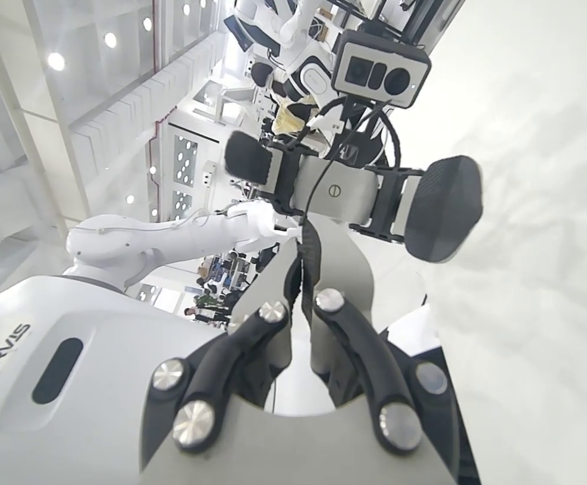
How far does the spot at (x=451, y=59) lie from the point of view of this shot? Roughly 37.5 centimetres
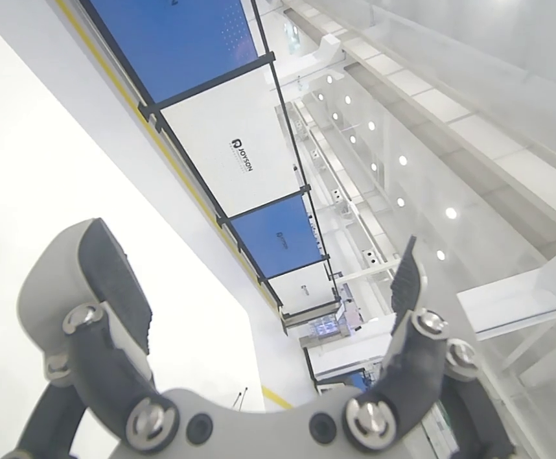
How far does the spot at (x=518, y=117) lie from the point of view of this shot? Roughly 391.1 centimetres
